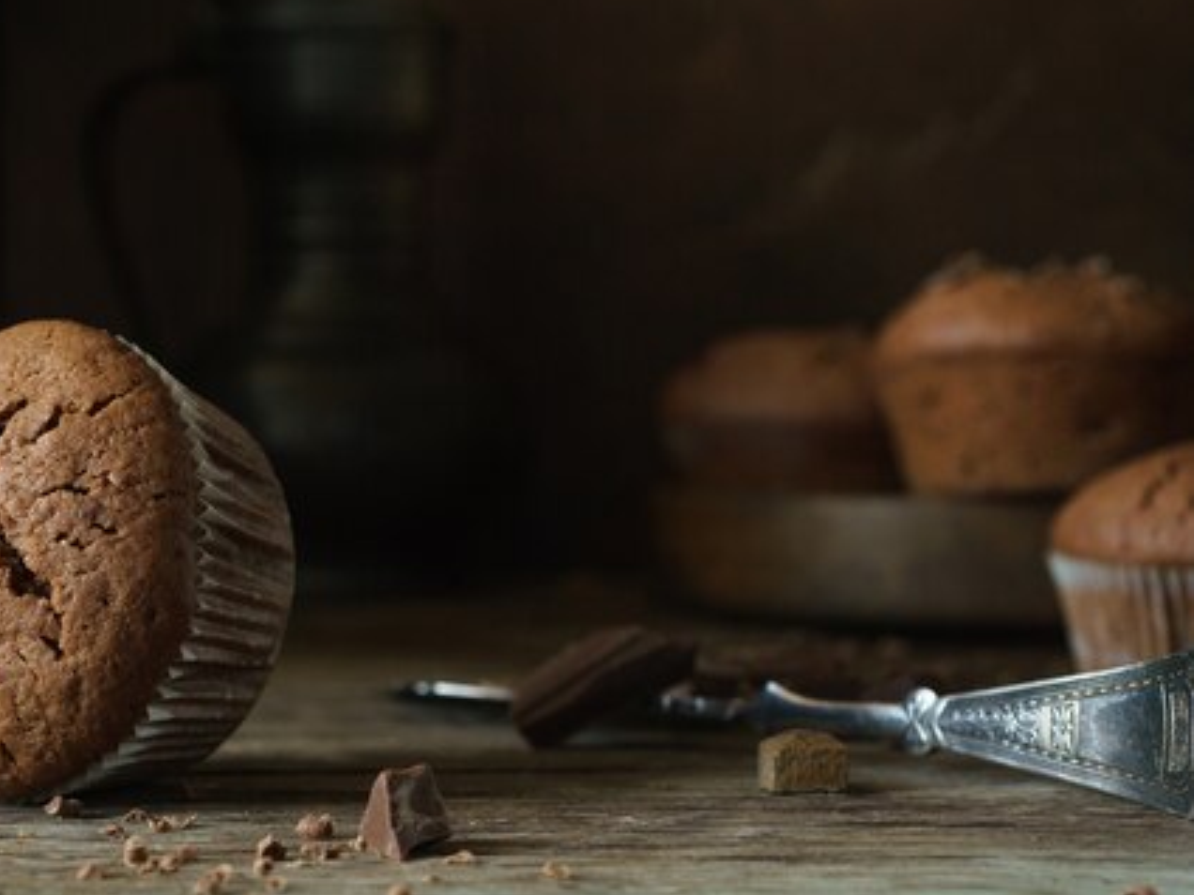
> Find the depth of the chocolate bar piece at pixel column 598, row 682. (in centimeters) Answer in JSON.
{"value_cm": 60.7}
> Whats the length of the chocolate bar piece at pixel column 598, row 682
(in centimeters) Answer in JSON.
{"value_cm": 3.4}
